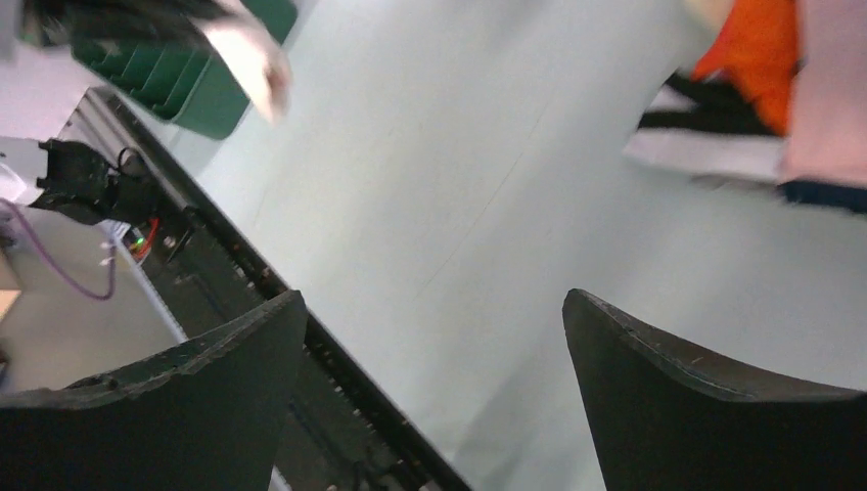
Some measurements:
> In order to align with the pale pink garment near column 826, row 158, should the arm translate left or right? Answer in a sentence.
To center on the pale pink garment, the arm must translate right.
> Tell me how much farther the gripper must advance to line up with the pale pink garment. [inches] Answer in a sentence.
Only counting the approach direction, the pale pink garment is forward of the fingertip plane by 6.2 in.
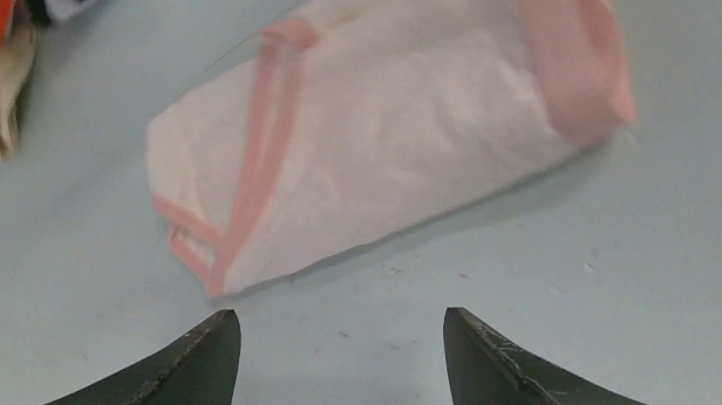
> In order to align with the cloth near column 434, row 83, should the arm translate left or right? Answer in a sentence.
To center on the cloth near column 434, row 83, the arm must translate right.
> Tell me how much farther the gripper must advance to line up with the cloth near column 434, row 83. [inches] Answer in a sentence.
Only counting the approach direction, the cloth near column 434, row 83 is forward of the fingertip plane by 3.5 in.
